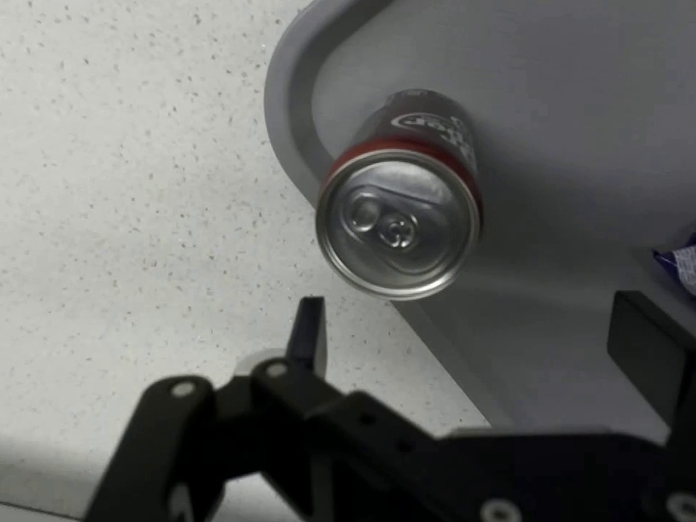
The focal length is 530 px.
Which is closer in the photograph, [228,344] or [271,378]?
[271,378]

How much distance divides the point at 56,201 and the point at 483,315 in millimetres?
247

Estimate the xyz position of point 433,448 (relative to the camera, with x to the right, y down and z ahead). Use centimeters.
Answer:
(1.4, 3.0, 8.5)

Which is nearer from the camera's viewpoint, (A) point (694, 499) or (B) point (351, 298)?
(A) point (694, 499)

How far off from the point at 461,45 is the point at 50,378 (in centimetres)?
33.4

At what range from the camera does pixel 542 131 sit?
0.794 feet

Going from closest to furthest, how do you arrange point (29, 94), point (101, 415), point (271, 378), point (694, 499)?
point (694, 499) → point (271, 378) → point (29, 94) → point (101, 415)

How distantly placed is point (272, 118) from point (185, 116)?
0.160ft

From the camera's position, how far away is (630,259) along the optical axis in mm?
261

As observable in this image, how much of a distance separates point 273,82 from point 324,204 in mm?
108

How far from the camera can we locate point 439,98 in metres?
0.240

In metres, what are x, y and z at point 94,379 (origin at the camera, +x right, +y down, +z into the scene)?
(-0.169, 0.079, 0.362)

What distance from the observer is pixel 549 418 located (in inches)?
12.26

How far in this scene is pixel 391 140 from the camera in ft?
0.523

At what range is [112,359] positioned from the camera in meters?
0.350

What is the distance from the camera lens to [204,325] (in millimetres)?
325

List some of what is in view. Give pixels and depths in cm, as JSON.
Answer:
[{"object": "grey tray", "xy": [589, 108], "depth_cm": 23.4}, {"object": "red can", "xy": [400, 225], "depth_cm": 16.3}, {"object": "white table", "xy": [81, 182], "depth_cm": 29.8}]

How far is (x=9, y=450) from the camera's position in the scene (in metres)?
0.405
